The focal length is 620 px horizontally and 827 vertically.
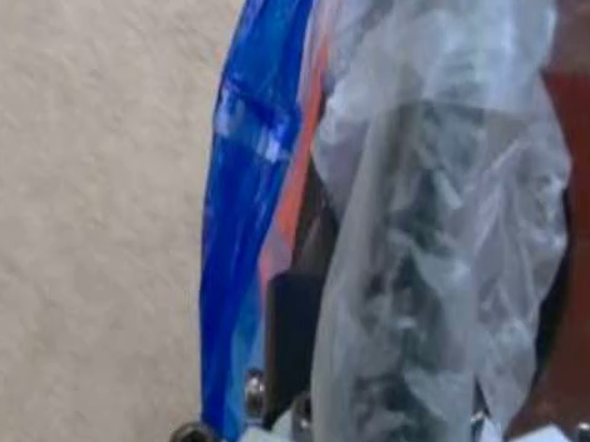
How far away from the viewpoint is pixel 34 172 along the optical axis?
1.544ft

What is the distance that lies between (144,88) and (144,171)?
0.056 m

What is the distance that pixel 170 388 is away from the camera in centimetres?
45.3

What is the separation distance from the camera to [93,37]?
51.3 cm

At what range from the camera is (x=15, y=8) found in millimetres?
502

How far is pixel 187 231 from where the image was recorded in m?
0.489

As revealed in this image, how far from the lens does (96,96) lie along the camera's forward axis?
1.640 ft

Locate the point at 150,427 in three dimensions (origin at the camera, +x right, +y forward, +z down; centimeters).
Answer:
(-10.6, 44.2, 11.3)

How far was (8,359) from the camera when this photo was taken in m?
0.430

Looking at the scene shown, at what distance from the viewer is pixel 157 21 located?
532 millimetres

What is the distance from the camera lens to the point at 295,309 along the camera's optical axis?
12.6 cm

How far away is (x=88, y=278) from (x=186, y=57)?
167 mm

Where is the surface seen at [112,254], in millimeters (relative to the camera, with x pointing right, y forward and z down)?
(-140, 469, 19)

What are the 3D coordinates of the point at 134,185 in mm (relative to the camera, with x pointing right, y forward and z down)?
(-127, 488, -21)

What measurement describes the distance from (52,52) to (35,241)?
12.2 centimetres
